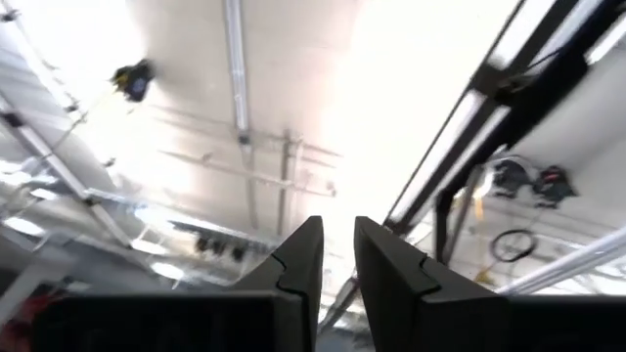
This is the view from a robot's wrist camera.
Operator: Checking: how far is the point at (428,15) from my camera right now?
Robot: 1321 millimetres
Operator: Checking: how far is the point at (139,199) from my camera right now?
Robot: 4035 millimetres
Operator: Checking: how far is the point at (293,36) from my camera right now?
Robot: 1609 millimetres
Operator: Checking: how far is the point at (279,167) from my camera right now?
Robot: 2723 millimetres
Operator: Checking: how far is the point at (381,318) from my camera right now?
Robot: 83 millimetres
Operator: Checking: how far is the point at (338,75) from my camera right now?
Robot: 1729 millimetres
